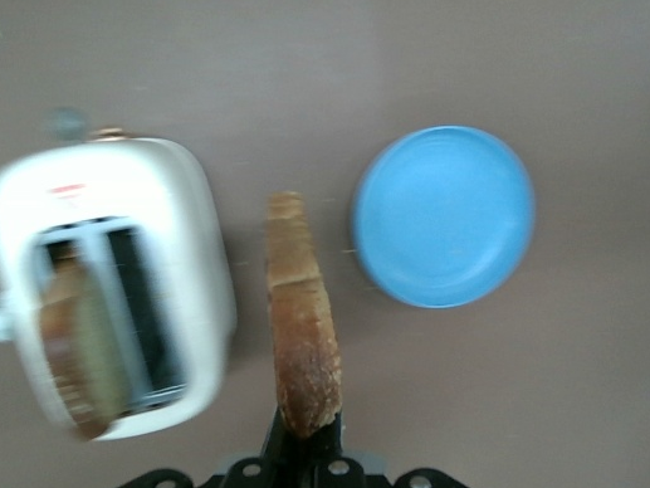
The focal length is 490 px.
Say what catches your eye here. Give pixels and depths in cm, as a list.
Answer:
- held slice (302, 330): 13.8 cm
- toaster (196, 242): 37.6 cm

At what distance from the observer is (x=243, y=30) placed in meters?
0.47

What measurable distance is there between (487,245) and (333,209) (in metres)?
0.18

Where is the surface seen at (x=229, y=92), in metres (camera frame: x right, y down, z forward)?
(-0.094, -0.150, 0.484)

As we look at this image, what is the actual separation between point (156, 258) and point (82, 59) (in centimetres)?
24.0

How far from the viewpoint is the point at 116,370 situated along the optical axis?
1.166 feet

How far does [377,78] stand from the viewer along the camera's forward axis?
504 mm

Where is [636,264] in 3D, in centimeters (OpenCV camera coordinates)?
(39.2, 2.6, 59.8)

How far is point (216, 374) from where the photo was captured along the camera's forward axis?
38.4cm

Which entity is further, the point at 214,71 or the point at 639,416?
the point at 639,416

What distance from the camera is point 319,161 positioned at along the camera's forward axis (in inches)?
20.14

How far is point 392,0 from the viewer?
49.1 centimetres

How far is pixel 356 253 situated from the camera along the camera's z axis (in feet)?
1.76

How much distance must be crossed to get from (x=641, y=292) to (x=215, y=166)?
1.791 ft

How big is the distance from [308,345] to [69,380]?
8.31 inches

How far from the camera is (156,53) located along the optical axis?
467mm

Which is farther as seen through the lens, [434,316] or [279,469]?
[434,316]
